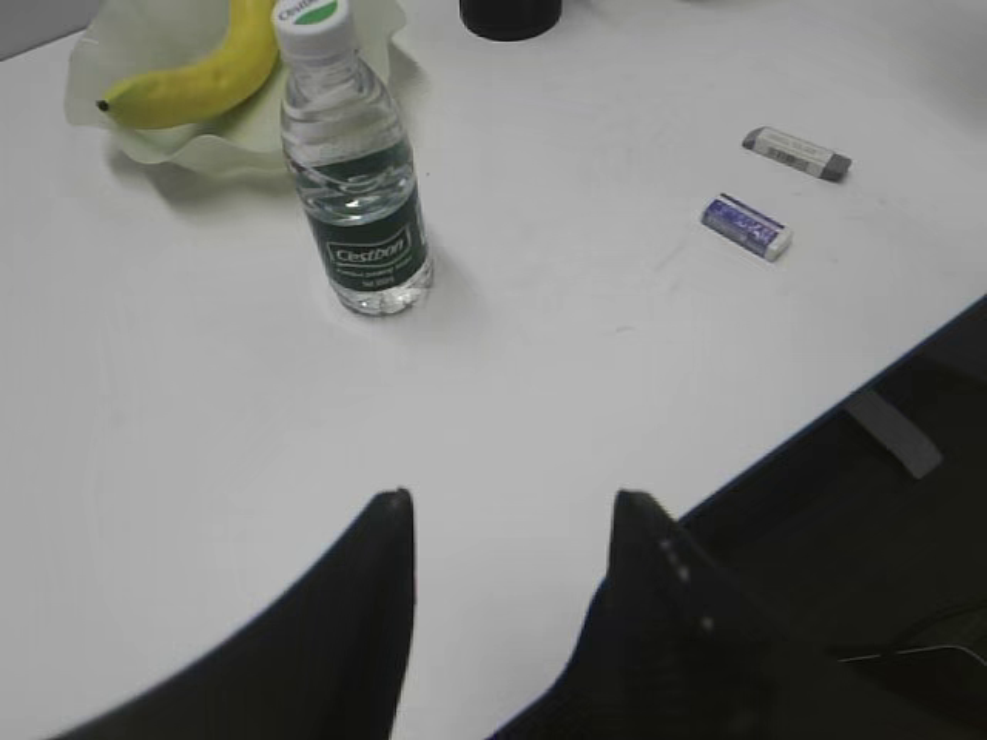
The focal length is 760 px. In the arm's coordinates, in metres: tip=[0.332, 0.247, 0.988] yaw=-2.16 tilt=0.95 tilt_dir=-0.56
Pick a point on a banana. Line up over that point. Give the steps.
Banana: pixel (190, 93)
Where the gripper would land: (522, 731)
Offset right in the image ≈ -0.201 m
Offset up in the image ≈ 0.346 m
Image right, in the arm's axes = (cos(yaw), sin(yaw)) = (cos(-2.16), sin(-2.16)) = (-0.556, -0.831)
Image up, in the arm's axes = (-sin(yaw), cos(yaw)) = (0.831, -0.556)
Move = offset right * image right + offset up * image up = -0.201 * (-0.556, -0.831) + 0.346 * (0.831, -0.556) = (0.399, -0.025) m
Goal = tip + move = (0.332, 0.247) + (0.399, -0.025) = (0.731, 0.222) m
Distance to move = sqrt(0.399^2 + (-0.025)^2) = 0.400 m
Lined up before the move (within 0.02 m)? 0.400 >= 0.02, so no
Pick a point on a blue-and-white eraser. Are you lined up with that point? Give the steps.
Blue-and-white eraser: pixel (765, 238)
Where the gripper would land: (522, 731)
Offset right in the image ≈ 0.140 m
Offset up in the image ≈ 0.249 m
Image right, in the arm's axes = (cos(yaw), sin(yaw)) = (cos(-2.16), sin(-2.16)) = (-0.556, -0.831)
Image up, in the arm's axes = (-sin(yaw), cos(yaw)) = (0.831, -0.556)
Move = offset right * image right + offset up * image up = 0.140 * (-0.556, -0.831) + 0.249 * (0.831, -0.556) = (0.129, -0.255) m
Goal = tip + move = (0.332, 0.247) + (0.129, -0.255) = (0.461, -0.008) m
Distance to move = sqrt(0.129^2 + (-0.255)^2) = 0.286 m
Lined up (within 0.02 m)? 0.286 >= 0.02, so no
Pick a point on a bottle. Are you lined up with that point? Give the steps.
Bottle: pixel (347, 150)
Where the gripper would land: (522, 731)
Offset right in the image ≈ -0.073 m
Offset up in the image ≈ 0.212 m
Image right, in the arm's axes = (cos(yaw), sin(yaw)) = (cos(-2.16), sin(-2.16)) = (-0.556, -0.831)
Image up, in the arm's axes = (-sin(yaw), cos(yaw)) = (0.831, -0.556)
Move = offset right * image right + offset up * image up = -0.073 * (-0.556, -0.831) + 0.212 * (0.831, -0.556) = (0.217, -0.057) m
Goal = tip + move = (0.332, 0.247) + (0.217, -0.057) = (0.549, 0.190) m
Distance to move = sqrt(0.217^2 + (-0.057)^2) = 0.224 m
Lined up (within 0.02 m)? 0.224 >= 0.02, so no
